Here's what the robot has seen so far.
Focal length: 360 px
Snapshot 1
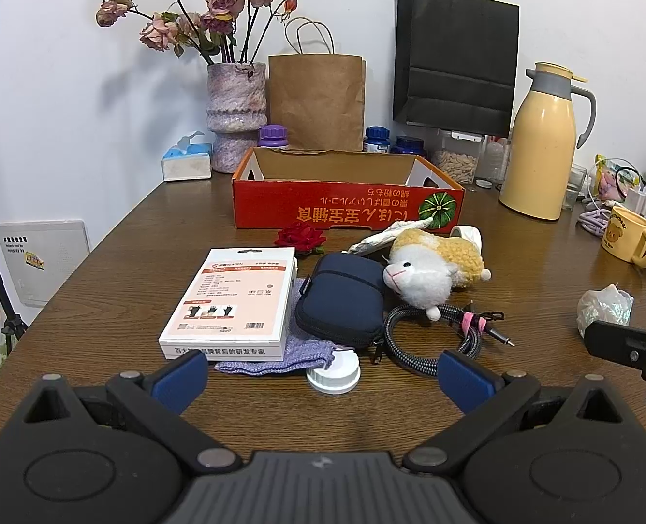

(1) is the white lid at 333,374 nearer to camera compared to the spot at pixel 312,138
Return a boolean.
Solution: True
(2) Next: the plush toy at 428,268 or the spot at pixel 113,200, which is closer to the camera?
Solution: plush toy at 428,268
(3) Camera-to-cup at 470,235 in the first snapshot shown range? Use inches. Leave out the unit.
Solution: 15.5
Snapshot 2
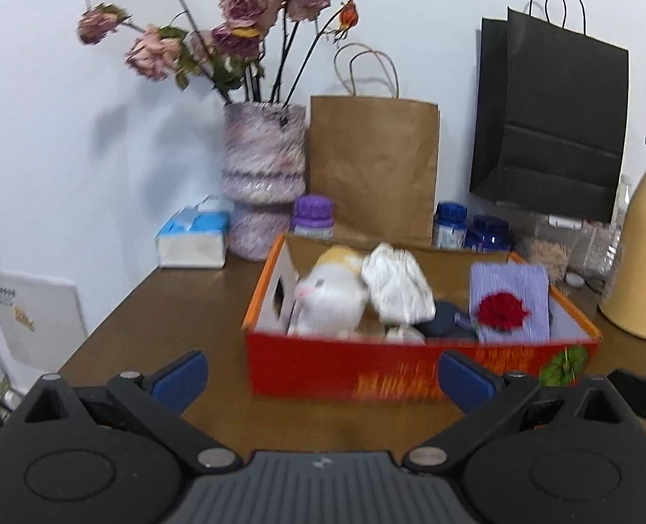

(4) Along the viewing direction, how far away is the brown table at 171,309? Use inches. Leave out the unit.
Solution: 15.8
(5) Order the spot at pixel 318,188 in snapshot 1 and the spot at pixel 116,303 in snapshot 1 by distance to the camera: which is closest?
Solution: spot at pixel 116,303 in snapshot 1
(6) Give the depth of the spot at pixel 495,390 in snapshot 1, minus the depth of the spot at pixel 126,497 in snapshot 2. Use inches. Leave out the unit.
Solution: 2.1
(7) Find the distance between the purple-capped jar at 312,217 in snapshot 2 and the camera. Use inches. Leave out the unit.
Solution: 20.1
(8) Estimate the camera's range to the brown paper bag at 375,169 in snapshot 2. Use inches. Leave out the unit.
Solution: 20.9
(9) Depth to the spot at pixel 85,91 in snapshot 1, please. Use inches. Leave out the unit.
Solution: 27.7
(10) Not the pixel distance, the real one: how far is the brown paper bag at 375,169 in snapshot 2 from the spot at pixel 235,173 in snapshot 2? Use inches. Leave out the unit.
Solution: 8.1
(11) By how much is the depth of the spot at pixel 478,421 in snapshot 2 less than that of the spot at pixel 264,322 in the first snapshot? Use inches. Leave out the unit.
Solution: 7.6
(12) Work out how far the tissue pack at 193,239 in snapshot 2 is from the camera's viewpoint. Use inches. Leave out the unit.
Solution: 19.5
